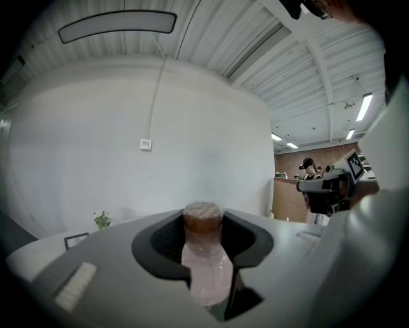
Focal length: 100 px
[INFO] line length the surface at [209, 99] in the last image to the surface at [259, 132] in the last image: 95.8 centimetres.
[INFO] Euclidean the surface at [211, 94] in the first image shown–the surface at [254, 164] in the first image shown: 109.5 centimetres.
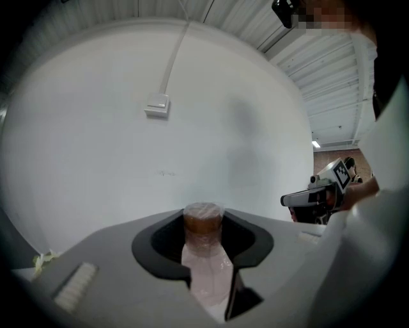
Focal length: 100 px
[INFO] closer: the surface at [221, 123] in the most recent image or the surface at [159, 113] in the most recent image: The surface at [159, 113] in the most recent image.
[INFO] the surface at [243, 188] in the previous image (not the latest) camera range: 113.1 centimetres.
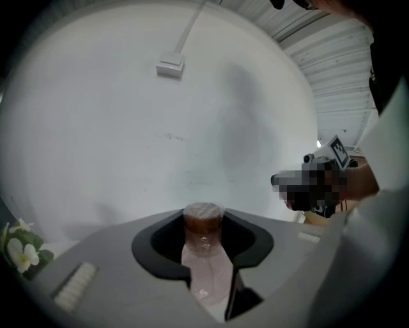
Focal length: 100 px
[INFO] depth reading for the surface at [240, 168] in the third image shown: 41.1 centimetres.
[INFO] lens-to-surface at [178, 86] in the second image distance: 36.7 centimetres.
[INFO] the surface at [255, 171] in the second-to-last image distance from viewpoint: 50.3 centimetres.
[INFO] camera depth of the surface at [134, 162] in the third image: 26.5 centimetres.
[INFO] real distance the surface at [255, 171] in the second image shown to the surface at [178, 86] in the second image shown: 58.4 centimetres.
